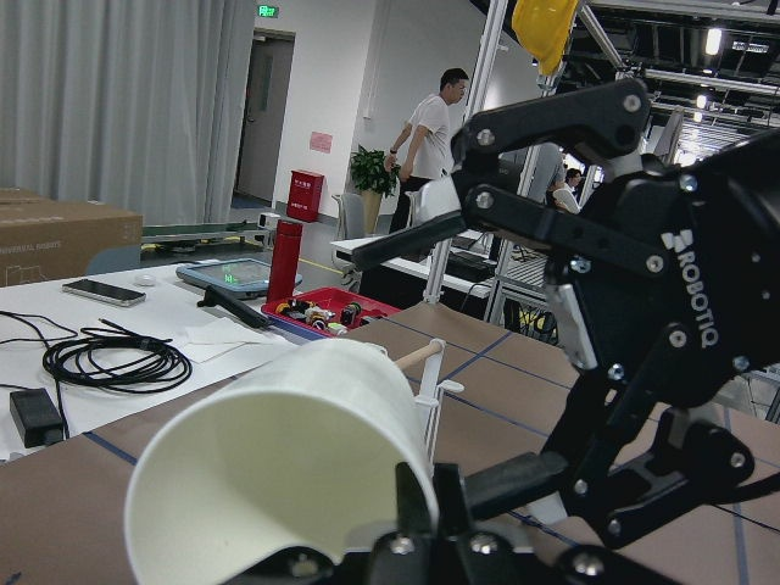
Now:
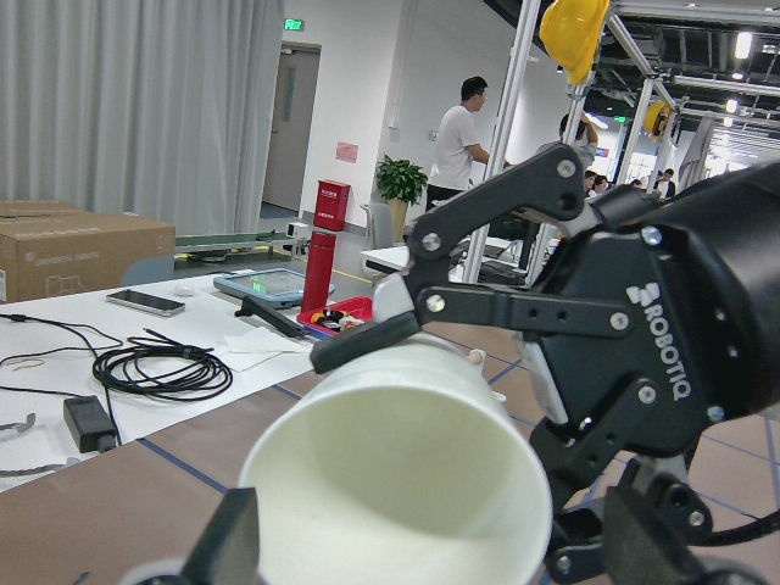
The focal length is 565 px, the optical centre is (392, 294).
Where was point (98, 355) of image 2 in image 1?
[49, 346]
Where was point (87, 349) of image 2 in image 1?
[38, 340]
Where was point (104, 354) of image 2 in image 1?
[56, 345]
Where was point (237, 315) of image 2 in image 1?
[199, 305]
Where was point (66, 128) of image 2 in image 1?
[28, 113]
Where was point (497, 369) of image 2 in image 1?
[461, 360]
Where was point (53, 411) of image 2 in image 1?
[1, 405]
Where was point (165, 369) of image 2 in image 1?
[120, 361]
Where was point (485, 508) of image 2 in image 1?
hidden
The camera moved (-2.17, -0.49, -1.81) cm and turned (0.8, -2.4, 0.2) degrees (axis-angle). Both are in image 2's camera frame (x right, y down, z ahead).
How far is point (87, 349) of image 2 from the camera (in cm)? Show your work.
In image 1: (38, 340)
Lens distortion: small
Without the rotation = (38, 340) rotated by (-0.8, 2.4, -0.2) degrees = (70, 348)
Disparity in x = 70 - 87 = -17 px
Pixels from centre = 70 - 392 = -322 px
Depth = (focal length * move right - pixels from centre * move ahead) / disparity = (565 * (-2.17) - (-322) * (-1.81)) / (-17) = (-1226.05 - 582.82) / (-17) = -1808.87 / (-17) = 106.4 cm
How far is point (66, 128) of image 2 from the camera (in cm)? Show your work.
In image 1: (28, 113)
Lens distortion: small
Without the rotation = (28, 113) rotated by (-0.8, 2.4, -0.2) degrees = (61, 127)
Disparity in x = 61 - 66 = -5 px, too small to triangulate
Estimated depth: about 335.2 cm
